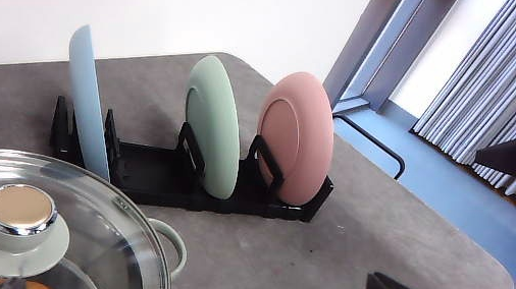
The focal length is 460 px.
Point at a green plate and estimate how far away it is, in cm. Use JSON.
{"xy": [211, 113], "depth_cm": 56.6}
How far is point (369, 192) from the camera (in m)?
0.894
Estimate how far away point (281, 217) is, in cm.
72.4
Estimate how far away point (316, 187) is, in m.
0.655
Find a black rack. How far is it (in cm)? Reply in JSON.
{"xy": [156, 176], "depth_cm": 68.3}
